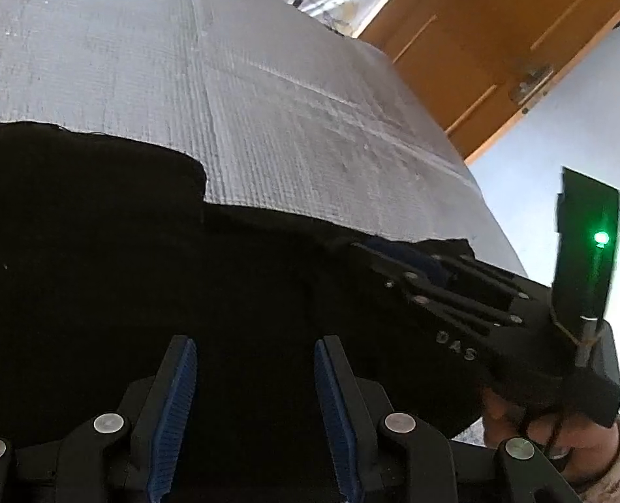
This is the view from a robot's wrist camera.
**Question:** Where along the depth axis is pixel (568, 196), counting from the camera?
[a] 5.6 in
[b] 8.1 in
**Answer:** [a] 5.6 in

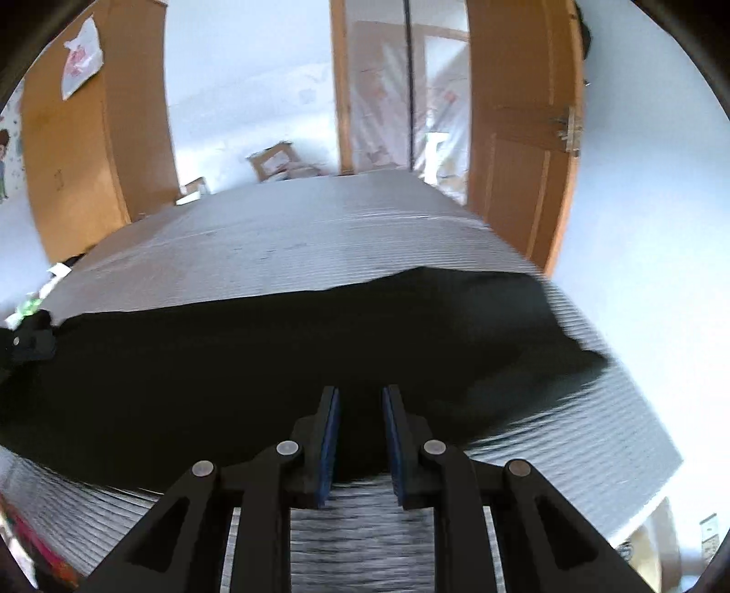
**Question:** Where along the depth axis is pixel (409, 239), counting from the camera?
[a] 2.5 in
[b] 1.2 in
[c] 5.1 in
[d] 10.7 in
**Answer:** [d] 10.7 in

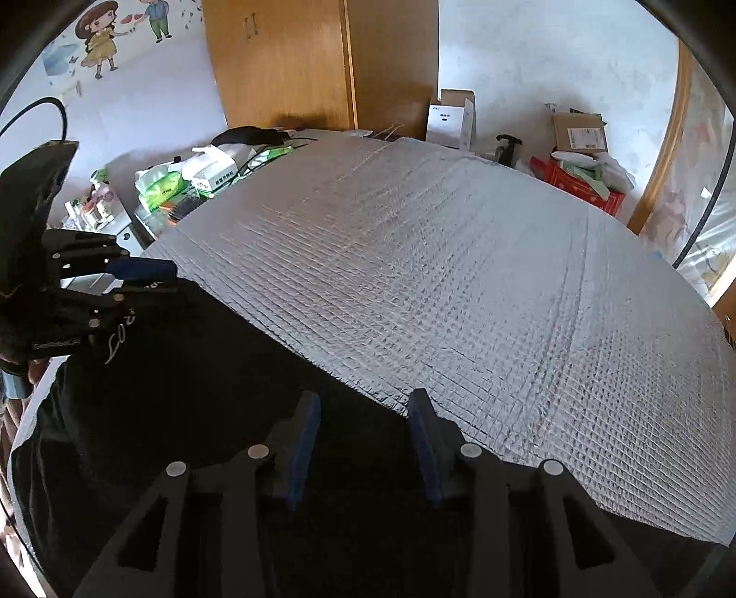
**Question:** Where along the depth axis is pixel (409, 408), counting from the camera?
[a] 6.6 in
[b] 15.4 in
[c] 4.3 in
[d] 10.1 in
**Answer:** [c] 4.3 in

